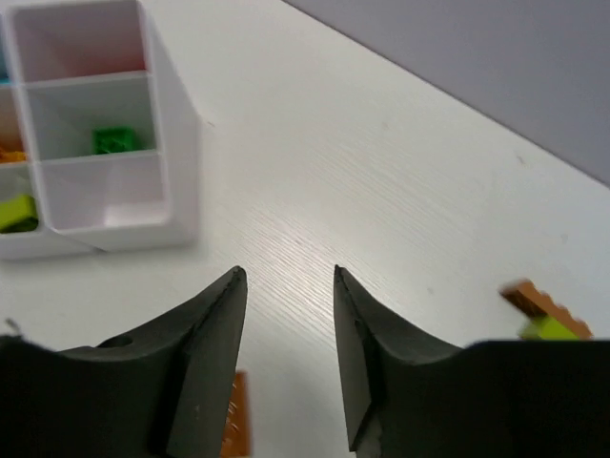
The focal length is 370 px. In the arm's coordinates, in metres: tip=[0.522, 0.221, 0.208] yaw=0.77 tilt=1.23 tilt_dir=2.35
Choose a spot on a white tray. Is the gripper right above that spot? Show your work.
White tray: at (90, 67)
Spot straight below the gripper: (304, 326)
Error right in the image ≈ -0.177 m
Error up in the image ≈ 0.198 m
Image right, in the arm's axes = (cos(yaw), sin(yaw)) = (cos(0.77), sin(0.77)) = (0.718, 0.696)
Image up, in the arm's axes = (-sin(yaw), cos(yaw)) = (-0.696, 0.718)
Move = error right · image right + error up · image up = -0.177 · (0.718, 0.696) + 0.198 · (-0.696, 0.718) = (-0.265, 0.019) m
Goal = tip + move = (0.522, 0.221) + (-0.265, 0.019) = (0.257, 0.240) m
Length of the move = √((-0.265)² + 0.019²) = 0.266 m
Lined up (within 0.02 m)? 0.266 ≥ 0.02, so no
